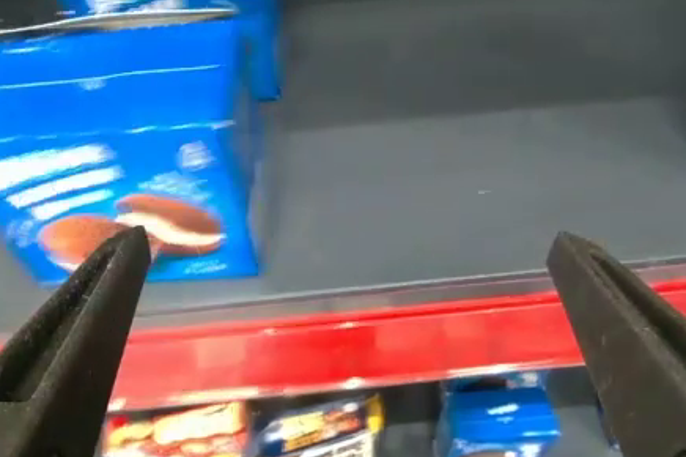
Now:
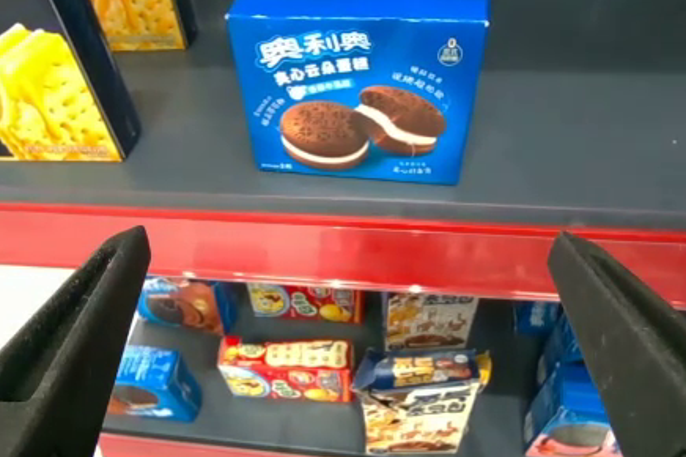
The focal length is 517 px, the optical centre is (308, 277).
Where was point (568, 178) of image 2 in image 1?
[377, 251]
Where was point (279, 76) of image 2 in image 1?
[13, 199]
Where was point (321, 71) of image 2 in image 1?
[59, 189]
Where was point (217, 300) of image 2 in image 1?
hidden
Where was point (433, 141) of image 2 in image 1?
[216, 239]
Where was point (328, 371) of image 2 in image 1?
[223, 438]
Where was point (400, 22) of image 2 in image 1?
[125, 134]
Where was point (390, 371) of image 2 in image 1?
[278, 435]
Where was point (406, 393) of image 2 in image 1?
[296, 456]
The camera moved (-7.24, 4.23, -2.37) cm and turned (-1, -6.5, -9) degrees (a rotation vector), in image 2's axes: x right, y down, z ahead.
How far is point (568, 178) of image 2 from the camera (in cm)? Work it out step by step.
Same point in image 1: (377, 251)
Lens distortion: small
Corrected for the turn = (377, 251) rotated by (1, 6.5, 9) degrees = (442, 257)
Shift in x = 442 − 568 = -126 px
Pixels from centre = 442 − 308 = 134 px
Depth = (focal length × move right − pixels from centre × move ahead) / shift = (517 × (-7.24) − 134 × (-2.37)) / (-126) = (-3743.08 − (-317.58)) / (-126) = -3425.5 / (-126) = 27.2 cm
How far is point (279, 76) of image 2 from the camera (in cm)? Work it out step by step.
Same point in image 1: (13, 199)
Lens distortion: small
Corrected for the turn = (13, 199) rotated by (1, 6.5, 9) degrees = (101, 156)
Shift in x = 101 − 279 = -178 px
Pixels from centre = 101 − 308 = -207 px
Depth = (focal length × move right − pixels from centre × move ahead) / shift = (517 × (-7.24) − (-207) × (-2.37)) / (-178) = (-3743.08 − 490.59) / (-178) = -4233.67 / (-178) = 23.8 cm
